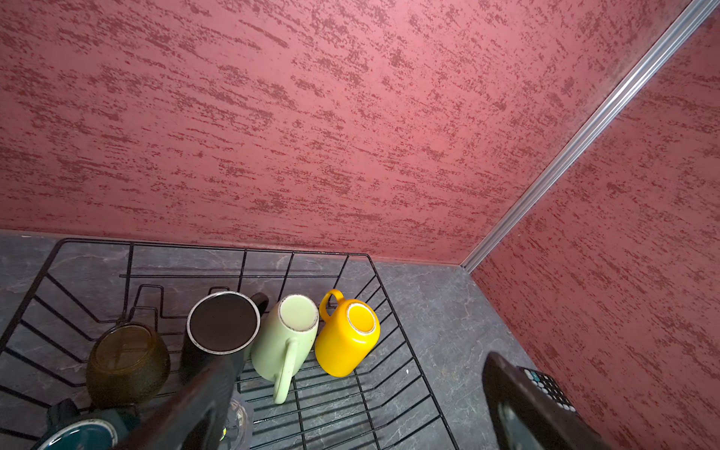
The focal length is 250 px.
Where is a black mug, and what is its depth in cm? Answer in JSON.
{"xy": [223, 317], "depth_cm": 30.5}
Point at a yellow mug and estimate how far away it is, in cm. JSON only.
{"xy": [346, 341], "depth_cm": 37.1}
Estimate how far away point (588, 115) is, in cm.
68.2
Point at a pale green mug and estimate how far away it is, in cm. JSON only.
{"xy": [283, 341], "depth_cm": 32.6}
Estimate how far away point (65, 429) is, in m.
0.18
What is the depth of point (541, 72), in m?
0.54
